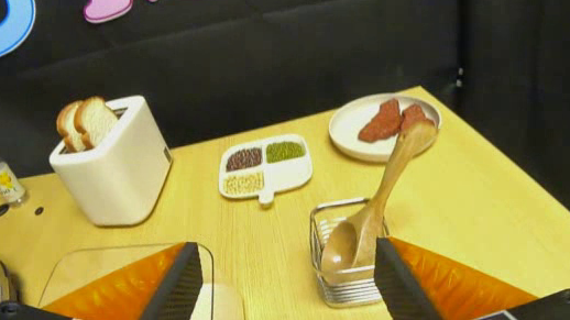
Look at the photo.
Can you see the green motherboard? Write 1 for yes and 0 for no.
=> 0
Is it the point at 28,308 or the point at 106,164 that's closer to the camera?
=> the point at 28,308
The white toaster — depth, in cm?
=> 48.8 cm
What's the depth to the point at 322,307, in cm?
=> 36.8 cm
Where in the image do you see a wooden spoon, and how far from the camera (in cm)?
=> 385,189, 33.0 cm
